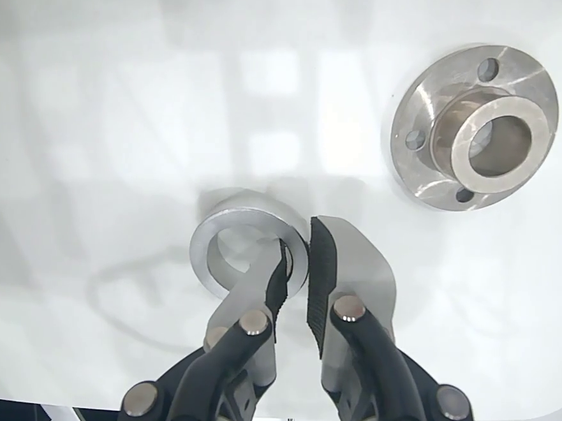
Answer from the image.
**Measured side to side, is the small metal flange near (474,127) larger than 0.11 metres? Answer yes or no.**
No

